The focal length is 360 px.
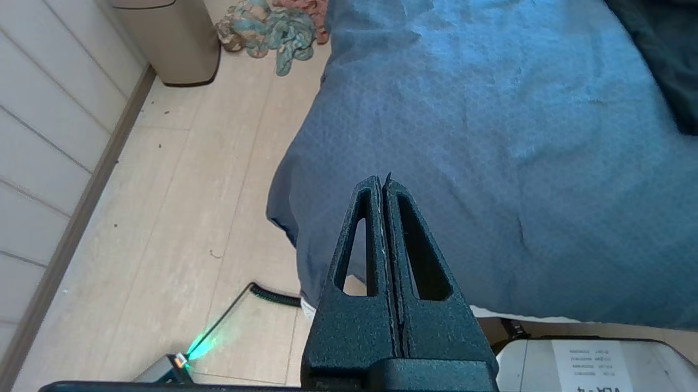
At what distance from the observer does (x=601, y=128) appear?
294mm

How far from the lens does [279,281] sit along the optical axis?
3.036 feet

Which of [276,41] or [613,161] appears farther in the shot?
[276,41]

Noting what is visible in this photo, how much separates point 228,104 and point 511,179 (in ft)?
3.499

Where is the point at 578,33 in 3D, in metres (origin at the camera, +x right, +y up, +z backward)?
(0.212, 0.156, -0.324)

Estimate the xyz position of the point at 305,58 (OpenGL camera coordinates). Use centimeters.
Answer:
(-15.5, 49.3, -121.7)

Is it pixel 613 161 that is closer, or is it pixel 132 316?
pixel 613 161

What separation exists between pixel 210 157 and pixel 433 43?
0.916 meters

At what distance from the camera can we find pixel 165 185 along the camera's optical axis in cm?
104.1

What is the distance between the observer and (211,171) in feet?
3.477

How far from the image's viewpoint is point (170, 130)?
1134mm

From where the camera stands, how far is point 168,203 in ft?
3.332

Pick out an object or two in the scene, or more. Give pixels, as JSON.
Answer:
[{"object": "coiled cable", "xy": [273, 294]}]

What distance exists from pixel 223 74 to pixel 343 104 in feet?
3.475

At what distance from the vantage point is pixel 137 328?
34.68 inches

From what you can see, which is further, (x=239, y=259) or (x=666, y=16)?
(x=239, y=259)

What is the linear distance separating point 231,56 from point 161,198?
566 mm

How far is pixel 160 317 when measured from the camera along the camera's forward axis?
35.06 inches
